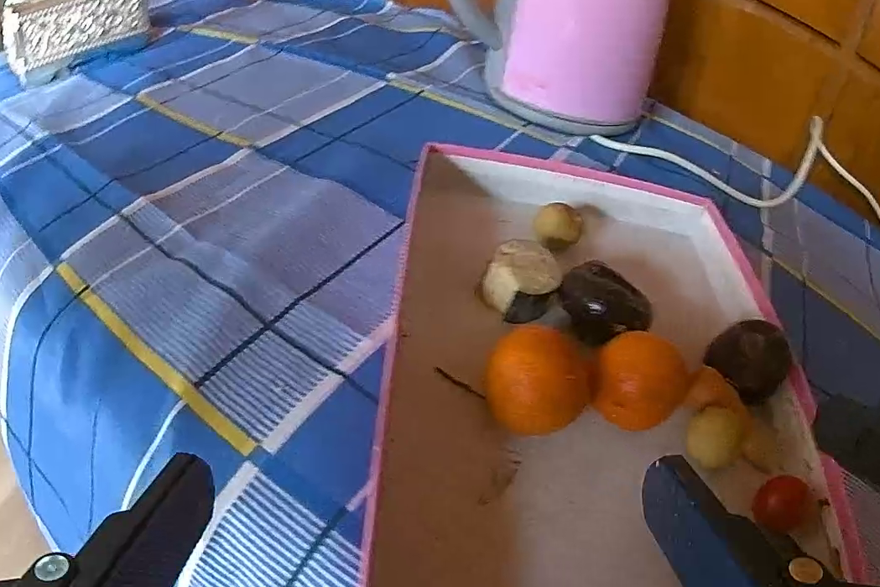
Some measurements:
Query: Does the orange at (536, 365) miss out on being the less distant of it and the pink electric kettle from the lens?
A. no
B. yes
Result: A
Query: If a second camera were placed far out along the first camera's view direction, facing back at it, which object would it see as more distant, the orange at (536, 365) or the pink electric kettle?
A. the pink electric kettle
B. the orange
Result: B
Query: For the longest reach from an image edge to the pink electric kettle, should the arm enter from the left or right edge?
A. right
B. left
Result: B
Query: Nudging the pink electric kettle so it sits nearer the image's vertical centre line means moving it which way, left or right?
A. right
B. left
Result: B
